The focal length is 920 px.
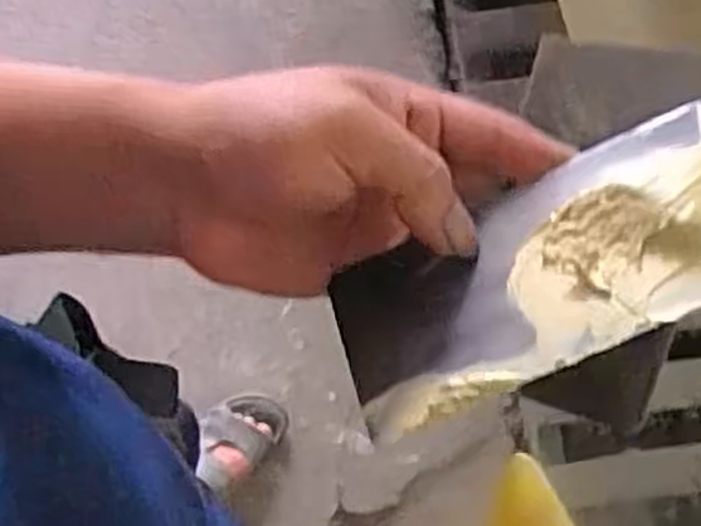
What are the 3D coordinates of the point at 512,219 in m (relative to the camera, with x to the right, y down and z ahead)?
(0.055, -0.015, 0.308)

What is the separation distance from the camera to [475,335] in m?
0.288

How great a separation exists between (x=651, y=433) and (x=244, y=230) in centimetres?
131.0

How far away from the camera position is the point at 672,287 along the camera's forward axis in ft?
0.882

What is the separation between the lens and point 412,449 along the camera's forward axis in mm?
1338

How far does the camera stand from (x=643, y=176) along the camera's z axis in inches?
11.38

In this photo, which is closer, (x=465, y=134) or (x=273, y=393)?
(x=465, y=134)

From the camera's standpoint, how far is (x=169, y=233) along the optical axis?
309 millimetres

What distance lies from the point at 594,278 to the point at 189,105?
14.0cm

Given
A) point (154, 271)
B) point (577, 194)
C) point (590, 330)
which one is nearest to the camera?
point (590, 330)

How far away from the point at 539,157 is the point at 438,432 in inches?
41.90

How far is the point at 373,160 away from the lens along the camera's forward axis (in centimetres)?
28.3

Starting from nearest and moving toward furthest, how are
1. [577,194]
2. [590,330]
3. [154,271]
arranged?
[590,330] → [577,194] → [154,271]

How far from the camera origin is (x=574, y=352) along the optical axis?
267 millimetres

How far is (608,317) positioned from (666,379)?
1.279 m

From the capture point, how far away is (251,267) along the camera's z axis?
0.308 metres

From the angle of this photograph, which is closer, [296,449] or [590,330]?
[590,330]

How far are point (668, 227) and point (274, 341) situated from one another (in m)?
1.092

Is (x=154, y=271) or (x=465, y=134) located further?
(x=154, y=271)

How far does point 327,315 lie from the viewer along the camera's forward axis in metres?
1.276

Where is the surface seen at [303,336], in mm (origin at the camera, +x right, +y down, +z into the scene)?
(-66, 105, 1311)

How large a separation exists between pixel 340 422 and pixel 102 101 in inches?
42.83

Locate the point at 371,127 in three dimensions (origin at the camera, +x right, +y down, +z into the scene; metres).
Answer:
(0.007, -0.041, 0.281)
